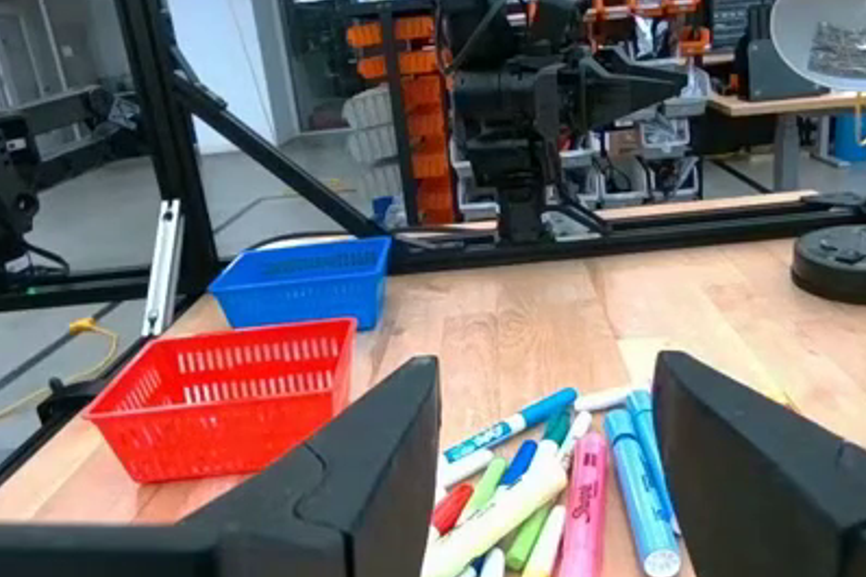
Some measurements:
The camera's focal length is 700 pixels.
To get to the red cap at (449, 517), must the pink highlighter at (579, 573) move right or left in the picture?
Left

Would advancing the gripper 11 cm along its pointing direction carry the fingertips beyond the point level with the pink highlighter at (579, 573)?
No

